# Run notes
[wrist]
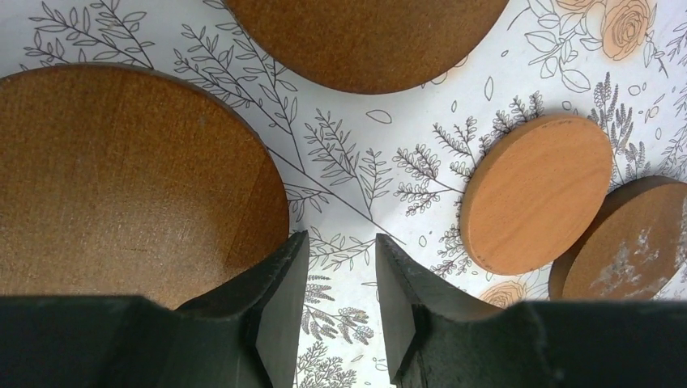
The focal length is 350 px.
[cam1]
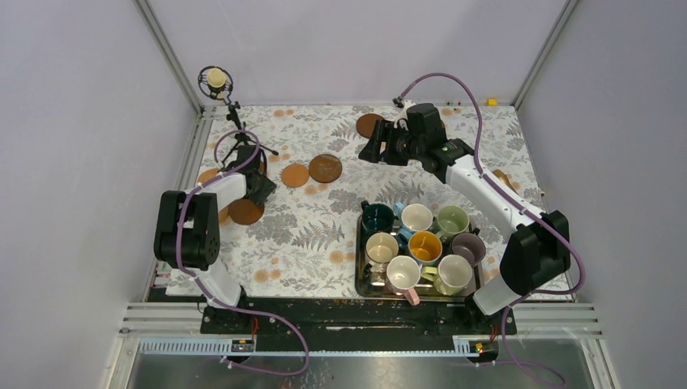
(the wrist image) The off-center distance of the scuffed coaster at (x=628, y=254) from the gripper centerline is 17.9 cm to the right.
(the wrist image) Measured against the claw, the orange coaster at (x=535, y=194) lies right.
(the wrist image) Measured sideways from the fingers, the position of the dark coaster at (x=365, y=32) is 0.9 cm to the right.
